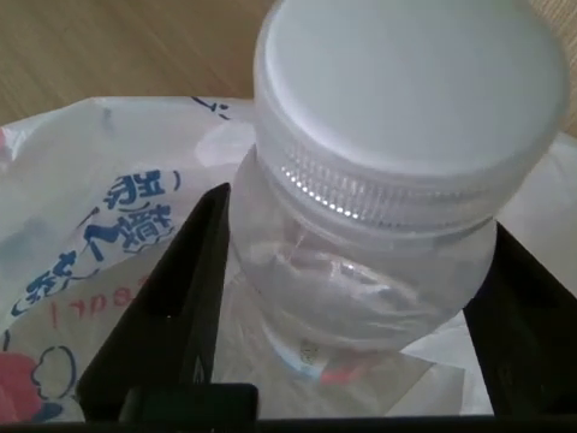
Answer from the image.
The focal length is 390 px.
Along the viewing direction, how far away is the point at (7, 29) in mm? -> It's 295 mm away.
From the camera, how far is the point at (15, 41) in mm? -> Its depth is about 290 mm.
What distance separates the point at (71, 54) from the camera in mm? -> 284 mm, roughly.
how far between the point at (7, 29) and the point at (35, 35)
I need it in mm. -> I get 22 mm.
